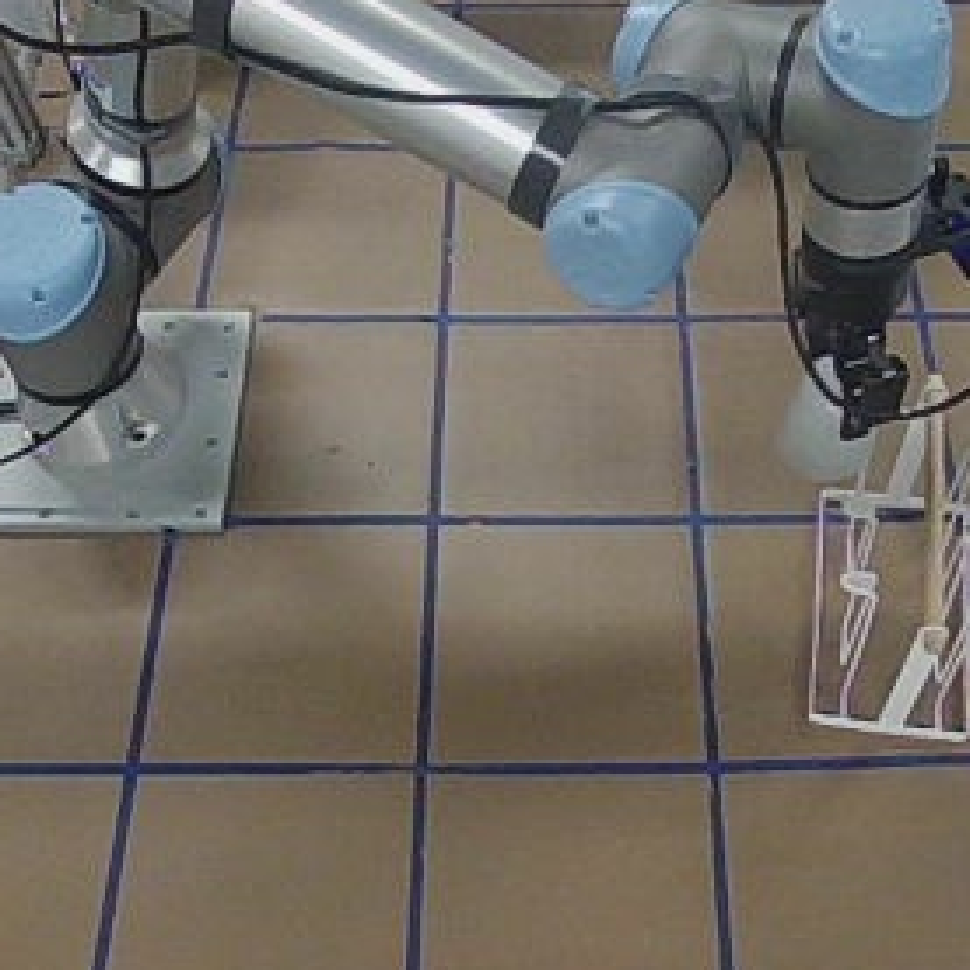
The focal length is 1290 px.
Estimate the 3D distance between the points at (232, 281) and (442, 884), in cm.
66.9
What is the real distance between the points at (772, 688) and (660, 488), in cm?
22.1
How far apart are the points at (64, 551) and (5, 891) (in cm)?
31.1
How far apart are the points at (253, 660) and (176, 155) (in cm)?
42.4
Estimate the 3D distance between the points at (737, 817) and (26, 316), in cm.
69.4
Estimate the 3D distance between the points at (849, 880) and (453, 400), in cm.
57.8
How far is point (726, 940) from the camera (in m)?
0.99
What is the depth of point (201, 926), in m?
1.00
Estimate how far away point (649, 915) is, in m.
1.00
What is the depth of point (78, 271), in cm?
102.1
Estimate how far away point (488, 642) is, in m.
1.12
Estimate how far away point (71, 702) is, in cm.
109.5
